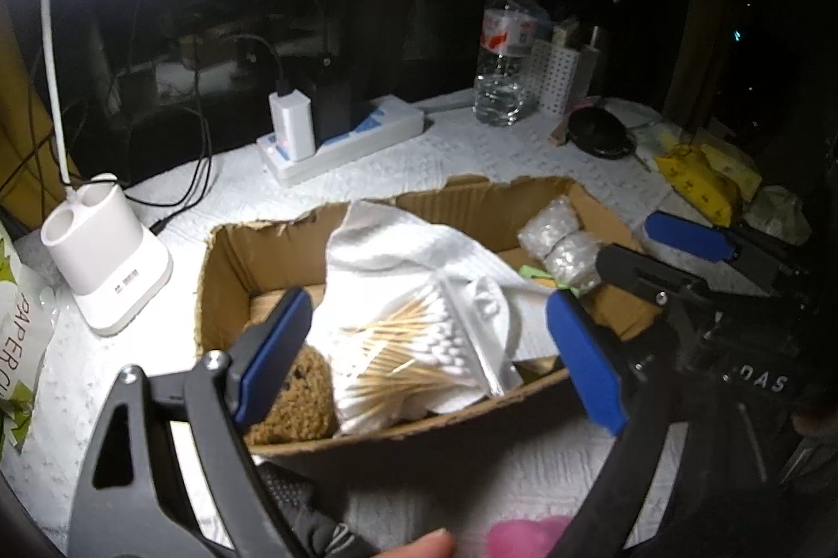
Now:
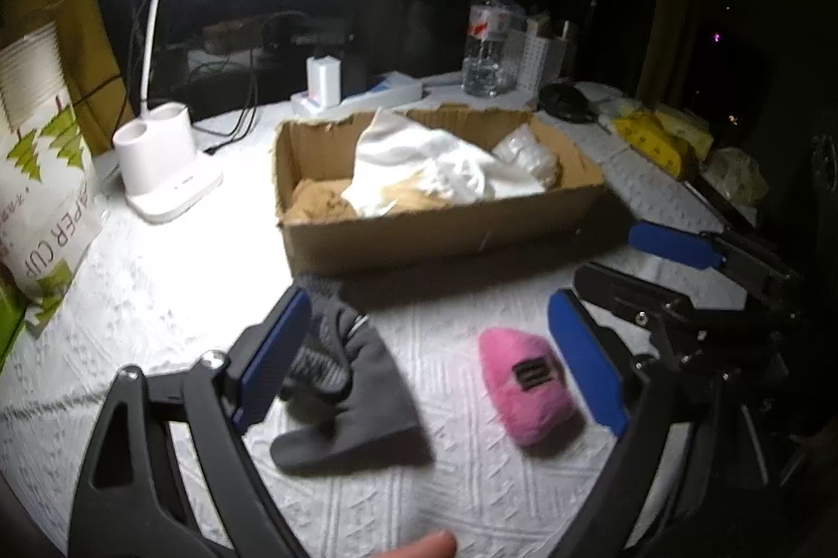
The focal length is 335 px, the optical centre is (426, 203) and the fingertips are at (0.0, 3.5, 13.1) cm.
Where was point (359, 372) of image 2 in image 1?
out of view
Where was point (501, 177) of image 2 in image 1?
[531, 294]
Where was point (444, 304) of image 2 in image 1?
[447, 483]
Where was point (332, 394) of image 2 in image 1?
out of view
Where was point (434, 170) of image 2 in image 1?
[437, 302]
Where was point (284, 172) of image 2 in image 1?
[221, 299]
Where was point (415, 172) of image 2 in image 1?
[410, 303]
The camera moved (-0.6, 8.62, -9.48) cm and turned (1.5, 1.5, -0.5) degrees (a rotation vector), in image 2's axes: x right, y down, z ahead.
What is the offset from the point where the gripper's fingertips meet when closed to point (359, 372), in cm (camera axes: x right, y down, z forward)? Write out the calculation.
Match in image 1: out of view, so can't triangulate
Depth by eye ≈ 15.7 cm
Right of the camera ≈ -3.5 cm
Down from the camera ≈ 8.8 cm
From the fingertips = (right, down, depth) − fingertips = (-3.5, 8.8, 15.7) − (0.0, 3.5, 13.1) = (-3.5, 5.3, 2.6) cm
If I closed now, would that point be between the fingertips? no
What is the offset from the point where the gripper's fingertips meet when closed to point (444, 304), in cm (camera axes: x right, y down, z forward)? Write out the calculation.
Match in image 1: (447, 483)
Lens distortion: too large to triangulate
Depth by eye ≈ 22.9 cm
Right of the camera ≈ 1.2 cm
Down from the camera ≈ 7.2 cm
From the fingertips = (right, down, depth) − fingertips = (1.2, 7.2, 22.9) − (0.0, 3.5, 13.1) = (1.2, 3.7, 9.8) cm
If I closed now, would that point be between the fingertips? no
